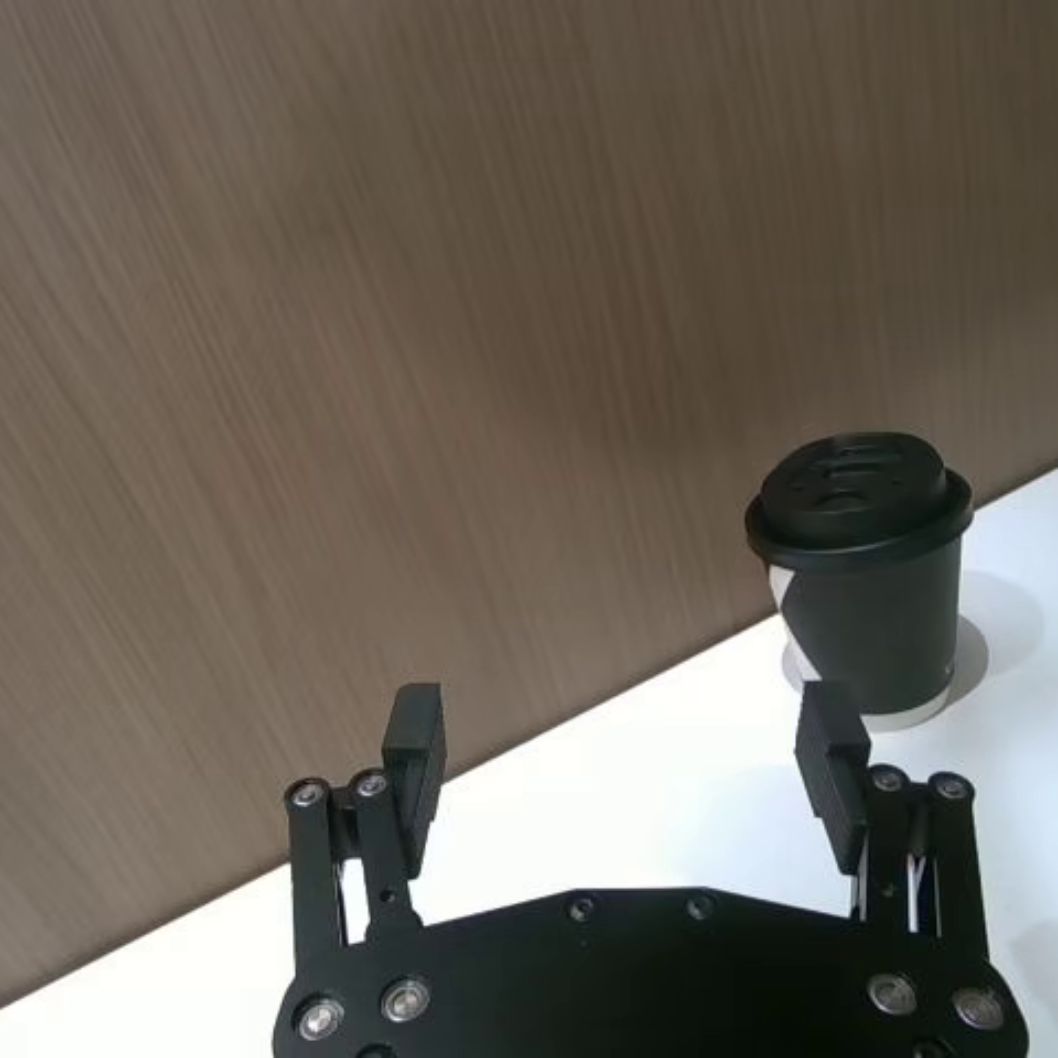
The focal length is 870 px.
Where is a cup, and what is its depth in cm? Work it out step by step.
Position in the image: (869, 574)
Edge pixels: (766, 565), (958, 589)
Apparent size = √((958 - 766)² + (589 - 565)²) = 193 px
Real size ≈ 7.8 cm
Distance from the camera = focal length × real size / apparent size = 870 × 7.8 / 193 = 35.2 cm
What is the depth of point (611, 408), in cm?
40.1
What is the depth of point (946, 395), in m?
0.485
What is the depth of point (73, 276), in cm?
29.7
